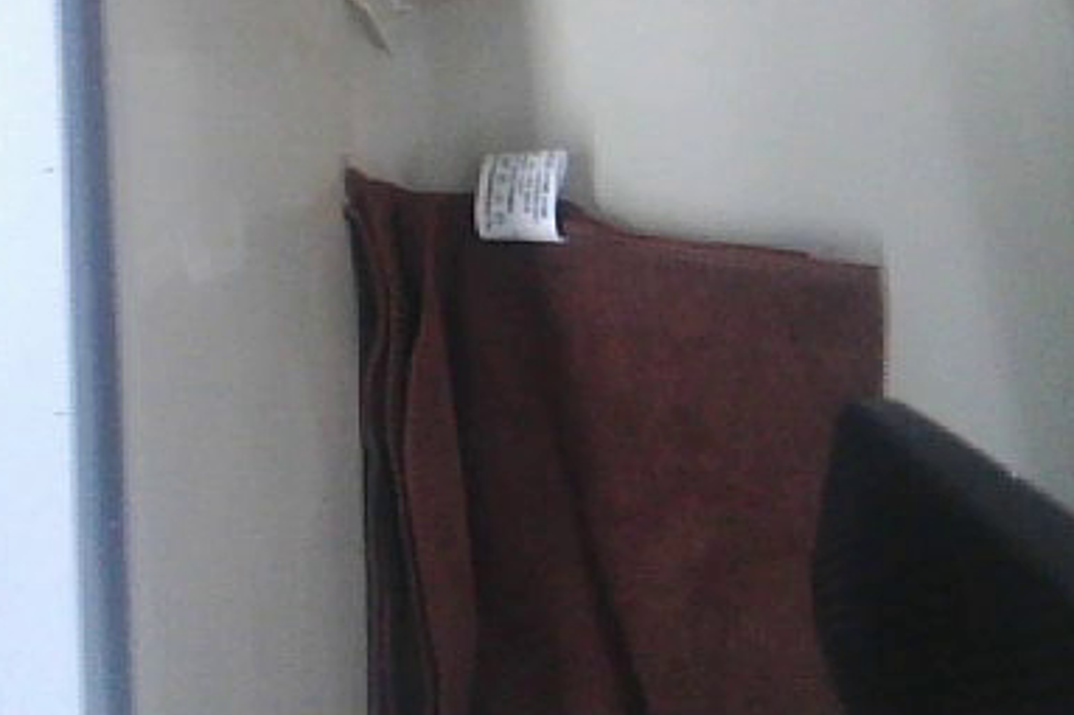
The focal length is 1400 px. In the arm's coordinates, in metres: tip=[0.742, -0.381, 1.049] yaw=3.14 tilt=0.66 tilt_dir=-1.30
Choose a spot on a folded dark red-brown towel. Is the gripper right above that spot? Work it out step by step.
Folded dark red-brown towel: pixel (621, 511)
Going straight down, the gripper lands at: (550, 530)
Offset right in the image ≈ 0.019 m
Offset up in the image ≈ 0.005 m
Image right, in the arm's axes = (cos(yaw), sin(yaw)) = (cos(3.14), sin(3.14)) = (-1.000, 0.002)
Image up, in the arm's axes = (-sin(yaw), cos(yaw)) = (-0.002, -1.000)
Move = offset right × image right + offset up × image up = 0.019 × (-1.000, 0.002) + 0.005 × (-0.002, -1.000) = (-0.019, -0.005) m
Goal = tip + move = (0.742, -0.381) + (-0.019, -0.005) = (0.723, -0.386) m
Length of the move = √((-0.019)² + (-0.005)²) = 0.01965 m
Lined up (within 0.02 m)? 0.01965 < 0.02, so yes
